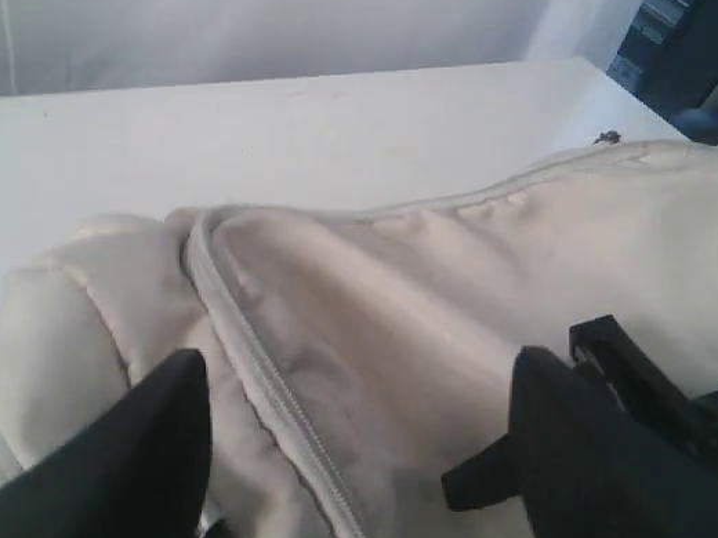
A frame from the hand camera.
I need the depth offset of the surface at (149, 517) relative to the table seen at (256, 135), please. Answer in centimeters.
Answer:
-53.5
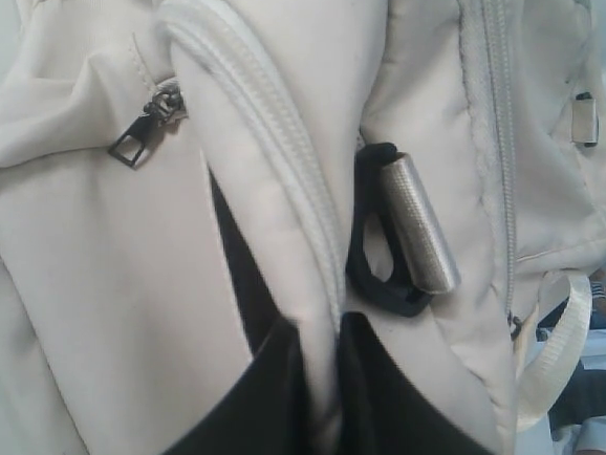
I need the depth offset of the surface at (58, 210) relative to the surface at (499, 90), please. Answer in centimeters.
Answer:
3.1
